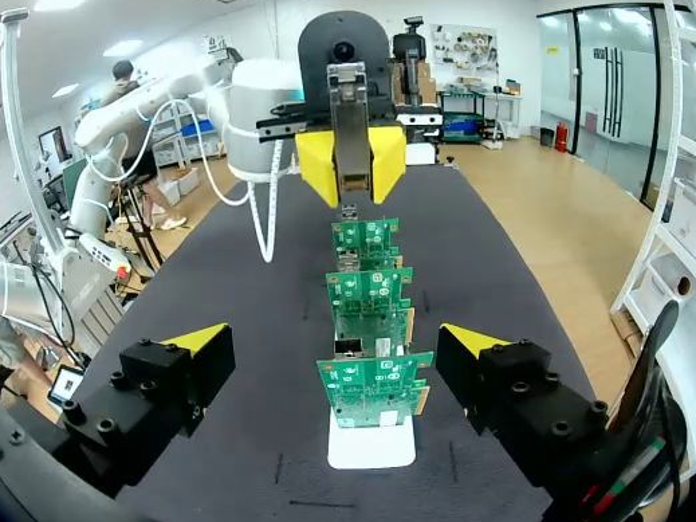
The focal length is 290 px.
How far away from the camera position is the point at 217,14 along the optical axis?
277.8cm

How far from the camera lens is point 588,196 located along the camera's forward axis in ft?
6.464

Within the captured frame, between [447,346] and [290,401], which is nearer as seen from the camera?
[447,346]

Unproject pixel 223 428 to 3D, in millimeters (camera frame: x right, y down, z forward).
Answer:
(-130, 183, 243)

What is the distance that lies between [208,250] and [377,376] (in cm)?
49.5

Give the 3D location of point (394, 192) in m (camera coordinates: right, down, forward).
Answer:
(0.112, -0.161, 0.652)

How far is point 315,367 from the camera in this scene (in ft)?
1.016

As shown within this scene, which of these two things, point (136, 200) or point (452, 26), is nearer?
point (136, 200)

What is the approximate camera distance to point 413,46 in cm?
180.5

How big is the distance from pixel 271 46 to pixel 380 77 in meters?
4.421

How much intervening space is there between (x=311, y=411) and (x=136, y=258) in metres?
2.350

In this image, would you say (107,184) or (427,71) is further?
(427,71)

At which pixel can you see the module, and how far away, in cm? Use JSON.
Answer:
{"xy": [349, 105], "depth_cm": 9.3}

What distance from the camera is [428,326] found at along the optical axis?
0.339m

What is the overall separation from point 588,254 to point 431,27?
3639mm

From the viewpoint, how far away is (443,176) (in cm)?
70.7

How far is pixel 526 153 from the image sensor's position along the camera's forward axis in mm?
2983

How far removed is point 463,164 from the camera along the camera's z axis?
281.4 centimetres
